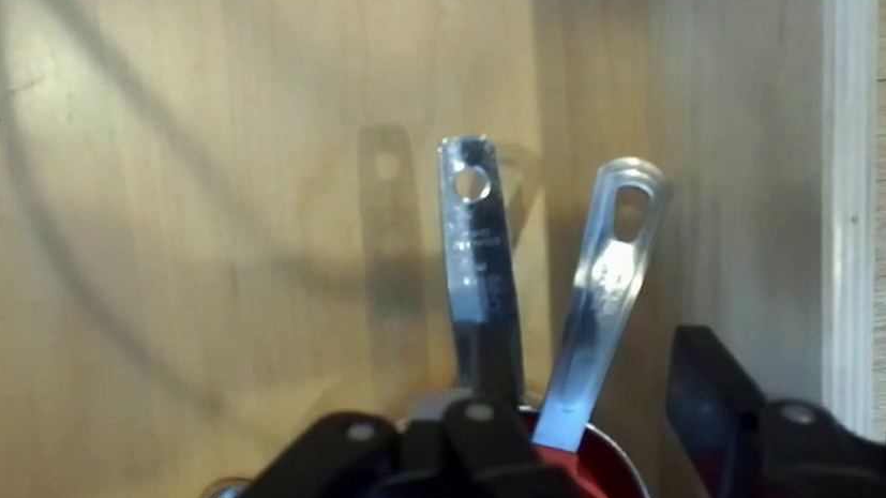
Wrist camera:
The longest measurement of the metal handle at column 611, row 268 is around 0.076 metres.
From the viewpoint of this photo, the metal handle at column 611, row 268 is 0.197 metres away.
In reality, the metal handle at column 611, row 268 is 0.015 metres wide.
